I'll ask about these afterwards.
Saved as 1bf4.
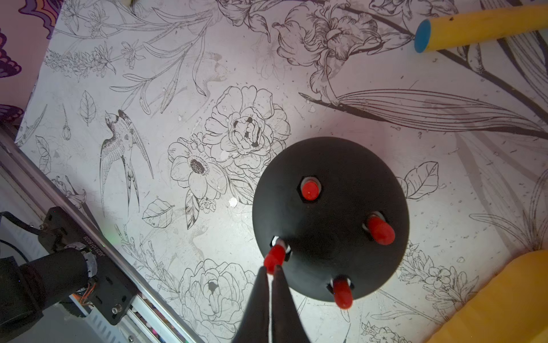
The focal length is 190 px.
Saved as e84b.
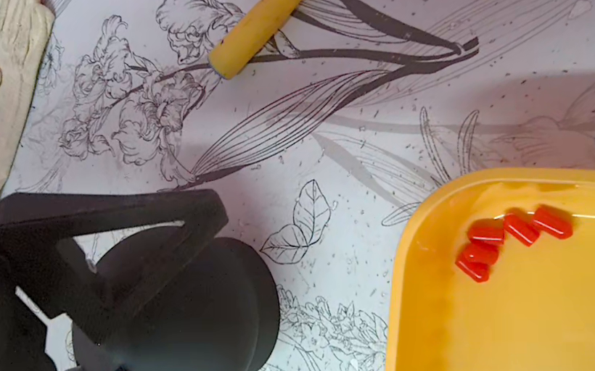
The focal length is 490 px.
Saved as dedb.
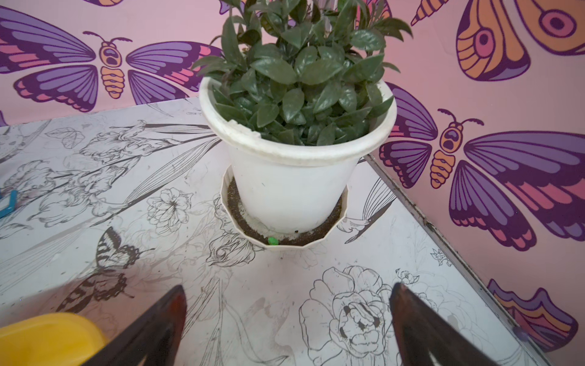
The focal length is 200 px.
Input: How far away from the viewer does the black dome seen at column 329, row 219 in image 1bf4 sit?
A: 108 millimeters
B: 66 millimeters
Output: A
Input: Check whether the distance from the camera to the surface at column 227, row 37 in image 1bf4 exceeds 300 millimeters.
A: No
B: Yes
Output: A
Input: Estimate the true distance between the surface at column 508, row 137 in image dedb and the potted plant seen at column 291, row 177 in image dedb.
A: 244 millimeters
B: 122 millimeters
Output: A
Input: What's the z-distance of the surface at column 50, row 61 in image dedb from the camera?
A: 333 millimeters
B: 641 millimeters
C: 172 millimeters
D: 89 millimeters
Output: A
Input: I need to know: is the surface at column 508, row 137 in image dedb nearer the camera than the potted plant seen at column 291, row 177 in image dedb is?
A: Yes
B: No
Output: B
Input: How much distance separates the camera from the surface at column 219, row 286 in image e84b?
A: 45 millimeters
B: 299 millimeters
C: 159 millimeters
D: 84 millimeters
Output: B
